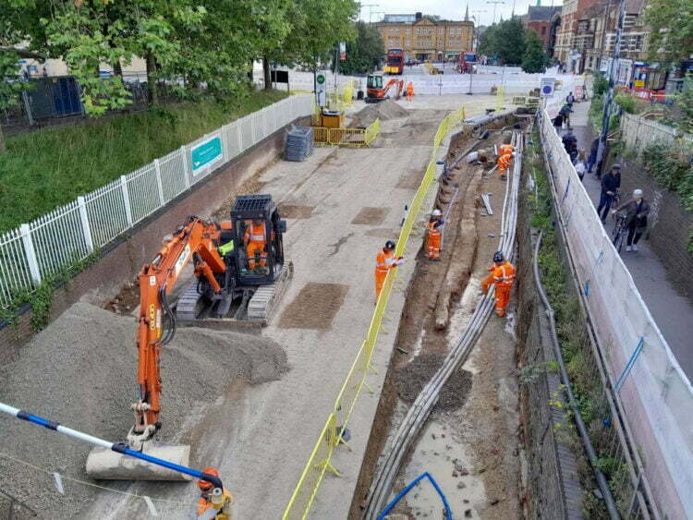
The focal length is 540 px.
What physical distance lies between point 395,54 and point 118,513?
69508 millimetres

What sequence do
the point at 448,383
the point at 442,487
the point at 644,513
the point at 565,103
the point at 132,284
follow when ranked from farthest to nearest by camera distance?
the point at 565,103
the point at 132,284
the point at 448,383
the point at 442,487
the point at 644,513

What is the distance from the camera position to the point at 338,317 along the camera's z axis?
452 inches

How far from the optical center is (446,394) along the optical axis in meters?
10.0

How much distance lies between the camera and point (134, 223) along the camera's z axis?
13.1 metres

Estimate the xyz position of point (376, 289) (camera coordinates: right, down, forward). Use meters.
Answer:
(0.67, 0.66, 12.14)

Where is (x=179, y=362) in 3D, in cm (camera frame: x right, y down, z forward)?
(-275, 169, 895)

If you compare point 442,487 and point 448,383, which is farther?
point 448,383

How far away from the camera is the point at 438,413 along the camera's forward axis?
960 centimetres

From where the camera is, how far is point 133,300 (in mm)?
12148

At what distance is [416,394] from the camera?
32.3 ft

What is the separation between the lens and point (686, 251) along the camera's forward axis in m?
11.1

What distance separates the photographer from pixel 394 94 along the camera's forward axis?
4669cm

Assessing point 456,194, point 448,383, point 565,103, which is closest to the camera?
point 448,383

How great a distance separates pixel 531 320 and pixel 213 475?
6.96 meters

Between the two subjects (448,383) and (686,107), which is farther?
(686,107)

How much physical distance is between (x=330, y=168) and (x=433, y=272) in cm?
1012

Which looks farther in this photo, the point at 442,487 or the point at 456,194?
the point at 456,194

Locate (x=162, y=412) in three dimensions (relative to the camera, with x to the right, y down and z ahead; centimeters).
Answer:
(-277, 229, 814)

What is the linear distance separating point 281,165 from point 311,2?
366 inches

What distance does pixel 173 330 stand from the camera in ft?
23.9

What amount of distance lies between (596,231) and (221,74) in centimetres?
1149

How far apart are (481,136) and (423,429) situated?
25506mm
